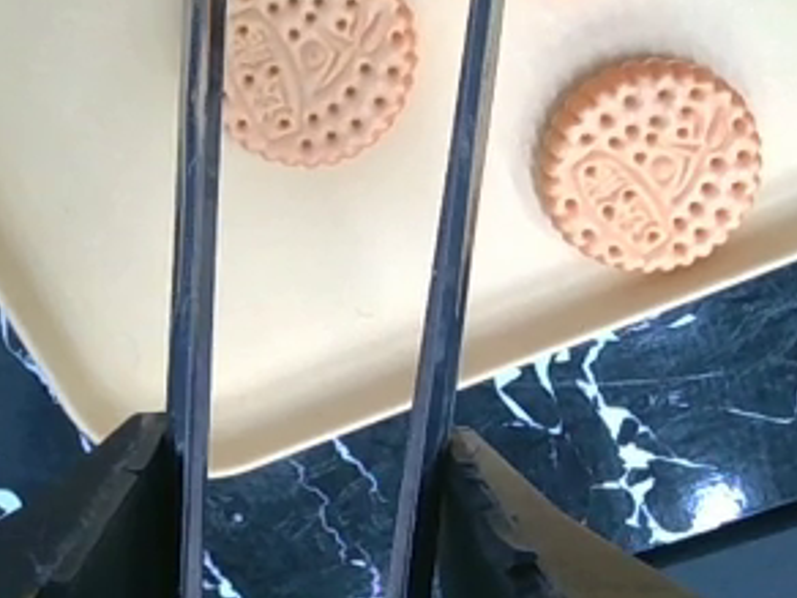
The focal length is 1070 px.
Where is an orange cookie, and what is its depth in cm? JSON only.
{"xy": [648, 178], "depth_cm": 23.4}
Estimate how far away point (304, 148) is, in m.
0.235
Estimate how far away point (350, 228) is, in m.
0.253
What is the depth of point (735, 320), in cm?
26.4
